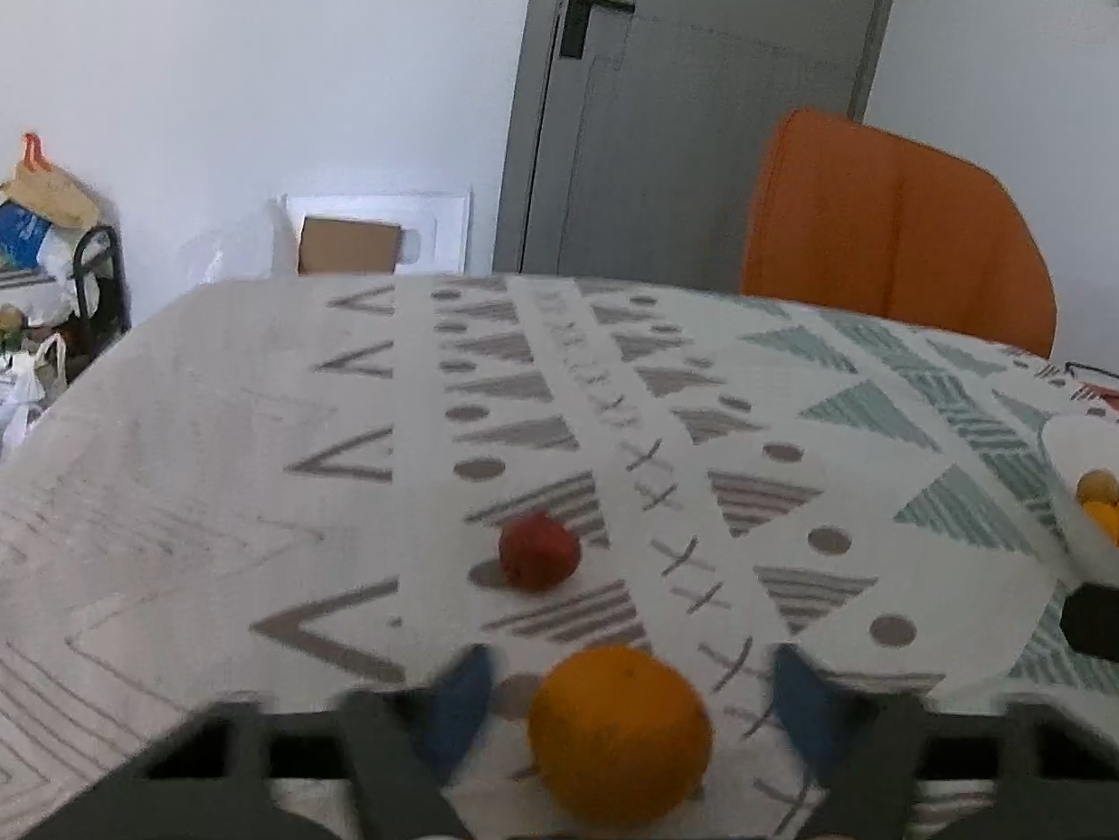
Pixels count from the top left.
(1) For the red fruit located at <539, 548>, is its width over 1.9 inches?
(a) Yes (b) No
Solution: (b) No
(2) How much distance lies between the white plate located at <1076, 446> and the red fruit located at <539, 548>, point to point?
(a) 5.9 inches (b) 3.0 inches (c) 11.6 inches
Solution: (c) 11.6 inches
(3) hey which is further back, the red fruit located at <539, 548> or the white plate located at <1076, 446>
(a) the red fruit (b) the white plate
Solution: (b) the white plate
